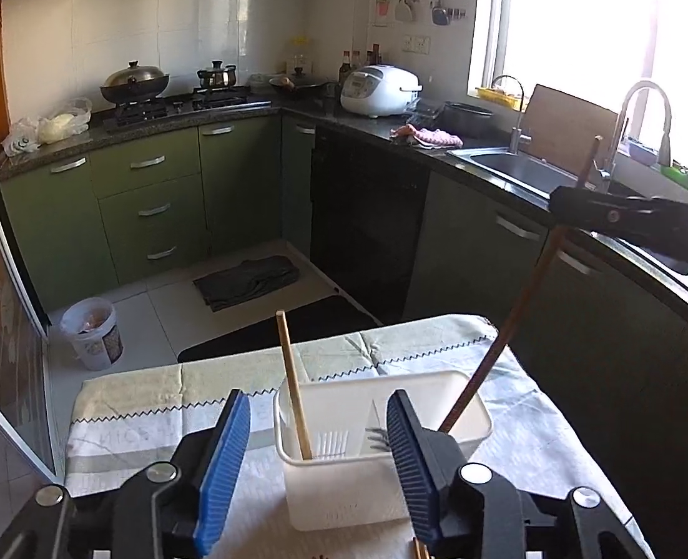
How far is the small bin near 93,331 located from the clothed table near 146,397?
Options: 2.09 m | 1.05 m | 4.14 m
1.05 m

Camera-to-clothed table near 146,397 range?
Options: 1.08 m | 0.41 m | 0.66 m | 1.77 m
0.41 m

How much distance separates the camera from pixel 316,200?
Options: 0.97 m | 1.63 m
1.63 m

Guess how far the sink near 520,163 is from the lens.
Options: 5.40 m | 2.57 m | 1.22 m
1.22 m

How far from the camera would you say pixel 24,89 is?
Options: 1.21 m | 1.73 m | 2.48 m | 0.84 m
1.21 m

Would you say the small bin near 93,331 is behind pixel 122,317, depth-wise, from the camera's view?
Options: Yes | No
No

